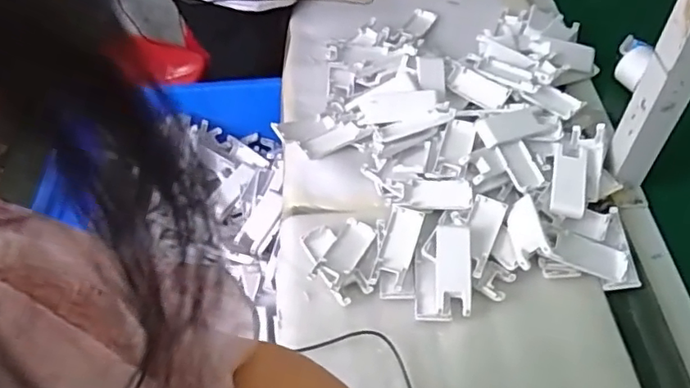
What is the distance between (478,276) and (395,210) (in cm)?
12.5

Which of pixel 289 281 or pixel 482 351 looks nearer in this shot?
pixel 482 351

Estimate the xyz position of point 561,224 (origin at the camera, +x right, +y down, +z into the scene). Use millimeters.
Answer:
(249, 35, 672)

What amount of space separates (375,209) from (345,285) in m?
0.111

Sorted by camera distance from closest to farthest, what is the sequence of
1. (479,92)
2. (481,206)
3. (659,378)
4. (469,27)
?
1. (659,378)
2. (481,206)
3. (479,92)
4. (469,27)

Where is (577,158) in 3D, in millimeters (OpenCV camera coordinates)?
(286, -44, 719)

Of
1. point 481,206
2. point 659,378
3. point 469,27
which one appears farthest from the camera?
point 469,27

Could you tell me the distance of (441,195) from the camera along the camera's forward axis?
709 millimetres

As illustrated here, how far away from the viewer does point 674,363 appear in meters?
0.606

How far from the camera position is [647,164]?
27.24 inches

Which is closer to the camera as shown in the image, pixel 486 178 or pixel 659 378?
pixel 659 378

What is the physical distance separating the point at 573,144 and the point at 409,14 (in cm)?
35.2

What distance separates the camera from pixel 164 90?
0.976 metres

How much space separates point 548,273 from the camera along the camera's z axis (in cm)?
65.4

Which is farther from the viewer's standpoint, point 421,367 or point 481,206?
point 481,206

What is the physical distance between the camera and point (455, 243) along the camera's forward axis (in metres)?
0.661

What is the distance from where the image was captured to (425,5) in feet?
3.119

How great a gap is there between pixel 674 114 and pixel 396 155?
30.9 cm

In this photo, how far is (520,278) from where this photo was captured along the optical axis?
66.0 cm

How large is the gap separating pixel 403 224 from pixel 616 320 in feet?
0.833

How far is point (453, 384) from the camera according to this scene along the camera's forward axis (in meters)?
0.587

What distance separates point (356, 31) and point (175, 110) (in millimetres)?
334

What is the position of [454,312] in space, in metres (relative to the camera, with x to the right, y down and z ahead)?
(0.119, 0.129, 0.637)
